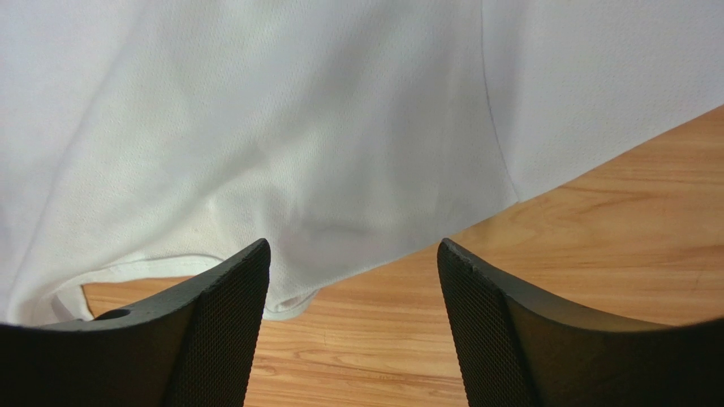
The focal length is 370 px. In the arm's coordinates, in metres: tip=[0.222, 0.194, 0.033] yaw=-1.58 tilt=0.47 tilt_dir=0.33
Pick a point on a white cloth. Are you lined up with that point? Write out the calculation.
White cloth: at (222, 123)
Spot straight below the gripper: (364, 217)
Gap right in the image ≈ -0.063 m
Gap up in the image ≈ 0.043 m
Image right, in the arm's axes = (cos(yaw), sin(yaw)) = (cos(-1.58), sin(-1.58)) = (-0.009, -1.000)
Image up, in the arm's axes = (-sin(yaw), cos(yaw)) = (1.000, -0.009)
Move = gap right × image right + gap up × image up = -0.063 × (-0.009, -1.000) + 0.043 × (1.000, -0.009) = (0.044, 0.063) m
New position = tip + move = (0.222, 0.194) + (0.044, 0.063) = (0.266, 0.257) m
Distance to move = √(0.044² + 0.063²) = 0.077 m
Lined up (within 0.02 m)? 0.077 ≥ 0.02, so no
